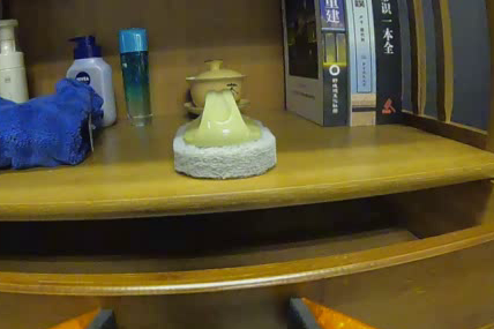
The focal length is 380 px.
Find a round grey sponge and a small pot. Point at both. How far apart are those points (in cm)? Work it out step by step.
Round grey sponge: at (239, 161), depth ≈ 25.5 cm
Small pot: at (214, 80), depth ≈ 48.4 cm
Offset across the image ≈ 12.3 cm
Depth offset = 48.4 - 25.5 = 22.9 cm
Straight-line distance = sqrt(offset across the image^2 + depth offset^2) = sqrt(12.3^2 + 22.9^2) = 26.0 cm
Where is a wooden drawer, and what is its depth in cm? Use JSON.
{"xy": [440, 261], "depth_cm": 14.5}
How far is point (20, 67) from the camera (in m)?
0.476
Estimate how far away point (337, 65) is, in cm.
39.8
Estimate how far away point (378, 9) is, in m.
0.373
